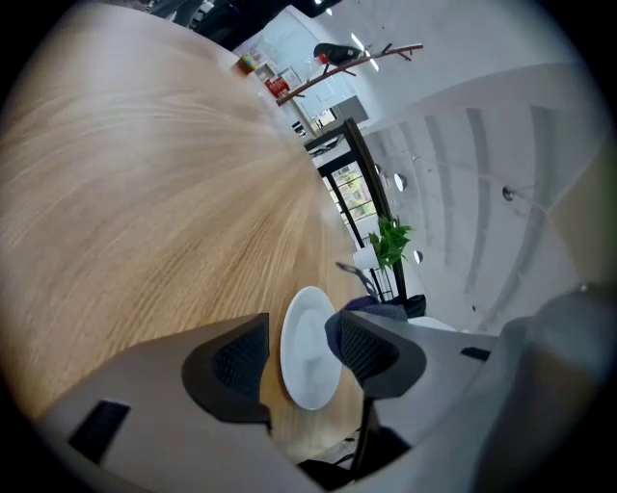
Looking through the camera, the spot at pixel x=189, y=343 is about 0.05 meters away.
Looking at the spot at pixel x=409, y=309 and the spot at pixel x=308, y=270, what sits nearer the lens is the spot at pixel x=308, y=270.
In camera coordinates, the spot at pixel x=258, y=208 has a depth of 0.17 meters.
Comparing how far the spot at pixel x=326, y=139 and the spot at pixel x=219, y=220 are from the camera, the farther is the spot at pixel x=326, y=139.
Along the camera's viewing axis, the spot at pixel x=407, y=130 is 3.28 meters out.
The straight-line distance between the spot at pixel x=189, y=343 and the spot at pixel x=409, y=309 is 1.42 meters.
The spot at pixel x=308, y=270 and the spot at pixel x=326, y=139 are 0.70 meters apart.
